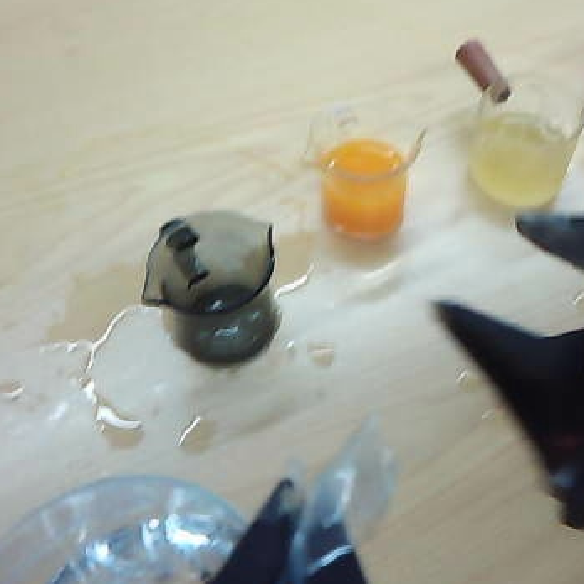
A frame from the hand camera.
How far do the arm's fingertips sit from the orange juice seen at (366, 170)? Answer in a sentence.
Measured from the fingertips, the orange juice seen at (366, 170) is 13.4 inches away.
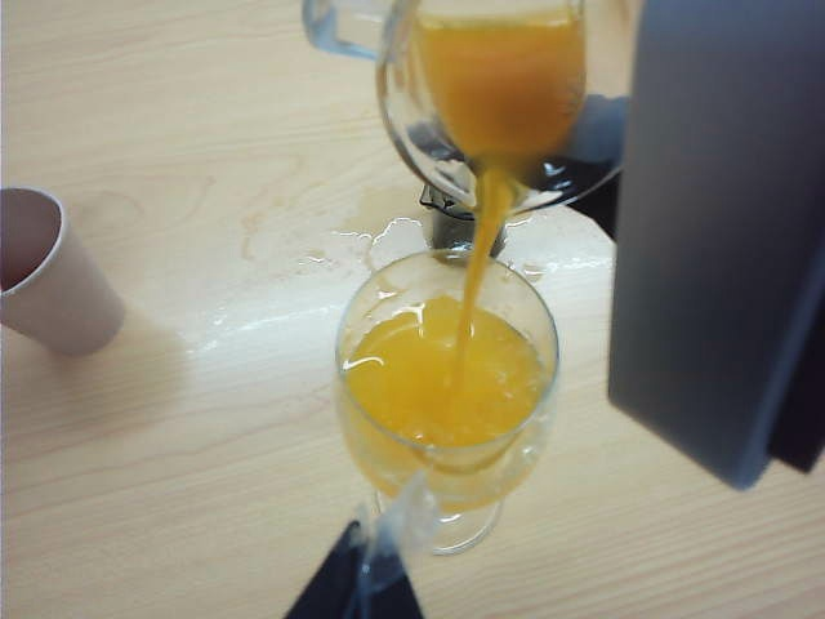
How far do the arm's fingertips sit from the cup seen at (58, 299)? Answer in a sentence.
Measured from the fingertips, the cup seen at (58, 299) is 12.2 inches away.
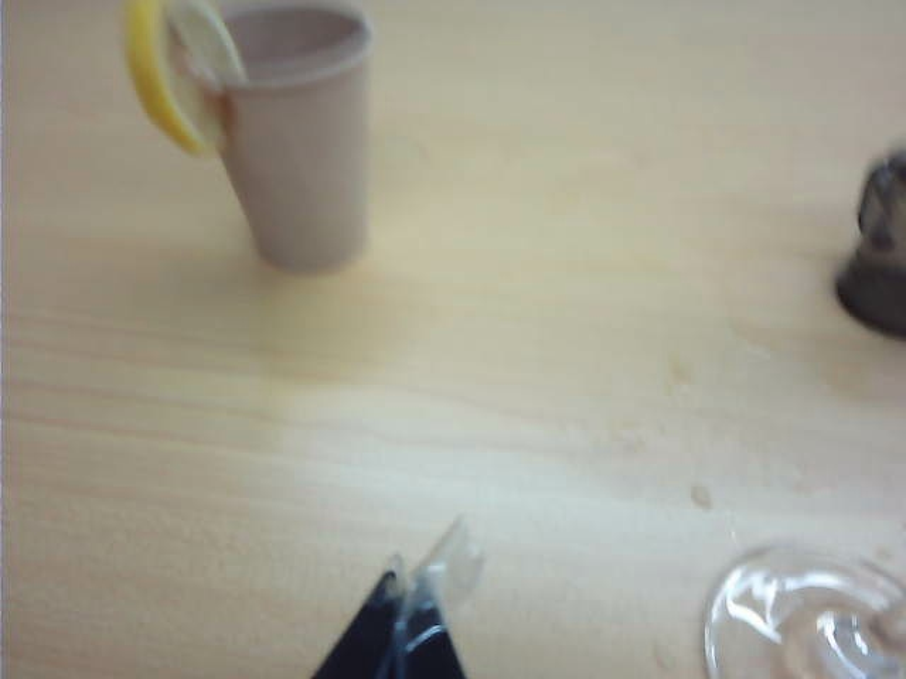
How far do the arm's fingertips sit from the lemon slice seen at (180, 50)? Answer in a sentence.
Measured from the fingertips, the lemon slice seen at (180, 50) is 7.8 inches away.
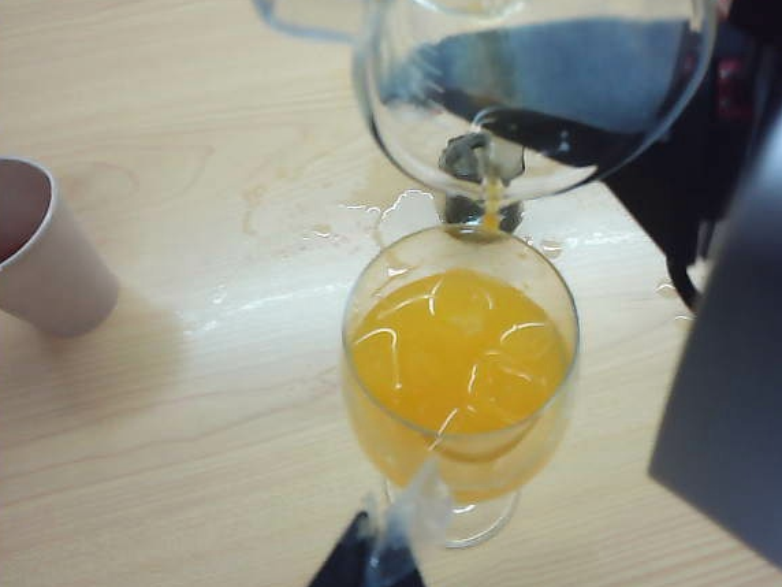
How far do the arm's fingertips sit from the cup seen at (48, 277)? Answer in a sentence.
Measured from the fingertips, the cup seen at (48, 277) is 12.2 inches away.
